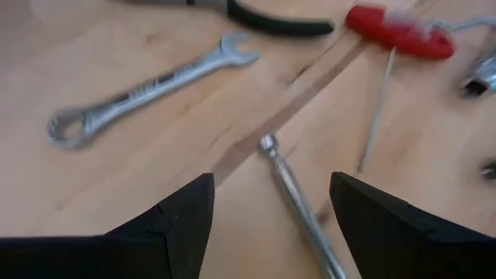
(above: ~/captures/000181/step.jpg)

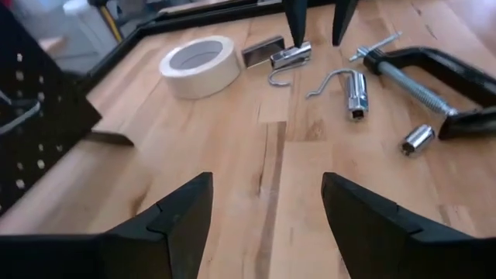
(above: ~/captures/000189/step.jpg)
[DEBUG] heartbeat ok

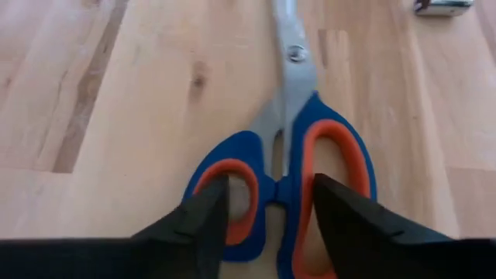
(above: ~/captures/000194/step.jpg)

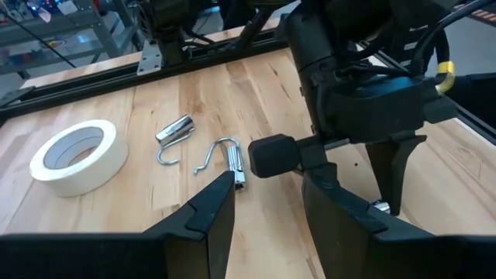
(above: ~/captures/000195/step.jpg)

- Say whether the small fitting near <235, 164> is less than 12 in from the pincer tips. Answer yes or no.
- Yes.
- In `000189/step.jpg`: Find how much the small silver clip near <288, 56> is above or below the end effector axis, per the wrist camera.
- Up: 1.9 in.
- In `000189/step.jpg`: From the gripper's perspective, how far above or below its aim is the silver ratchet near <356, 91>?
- Up: 0.6 in.
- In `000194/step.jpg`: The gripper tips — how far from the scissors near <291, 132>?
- Roughly 1.0 in.
